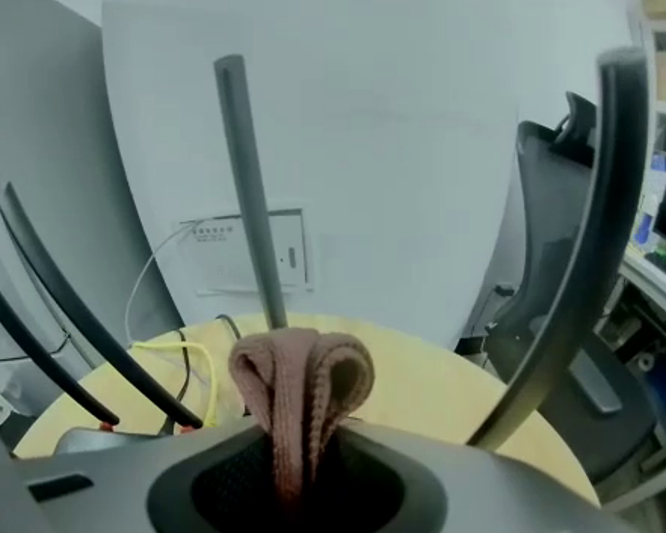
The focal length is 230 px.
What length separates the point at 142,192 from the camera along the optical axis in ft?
1.385

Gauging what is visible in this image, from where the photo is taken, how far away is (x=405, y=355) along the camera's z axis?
234 mm

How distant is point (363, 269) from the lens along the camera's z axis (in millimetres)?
565

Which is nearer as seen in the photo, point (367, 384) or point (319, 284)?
point (367, 384)

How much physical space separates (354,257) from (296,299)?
18.6cm

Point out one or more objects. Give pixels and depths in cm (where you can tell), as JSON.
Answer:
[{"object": "yellow cable", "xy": [213, 385]}, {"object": "brownish-pink cloth", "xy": [301, 381], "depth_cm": 7.5}]

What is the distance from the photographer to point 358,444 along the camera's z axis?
0.065m

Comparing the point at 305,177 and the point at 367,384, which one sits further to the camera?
the point at 305,177

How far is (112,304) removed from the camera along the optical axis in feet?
1.426

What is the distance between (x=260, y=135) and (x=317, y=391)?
47.6 centimetres

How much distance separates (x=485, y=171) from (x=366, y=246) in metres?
0.332

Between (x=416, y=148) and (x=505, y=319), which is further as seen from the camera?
(x=505, y=319)

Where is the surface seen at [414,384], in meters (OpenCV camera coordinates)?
(0.084, 0.114, 0.204)

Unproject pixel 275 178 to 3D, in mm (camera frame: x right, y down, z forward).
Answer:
(-114, -183, 454)

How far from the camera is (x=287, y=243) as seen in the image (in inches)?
19.37

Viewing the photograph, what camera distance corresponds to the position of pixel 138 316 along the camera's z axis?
54.5 centimetres

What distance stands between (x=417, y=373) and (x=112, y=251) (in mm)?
769

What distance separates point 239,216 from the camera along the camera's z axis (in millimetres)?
470
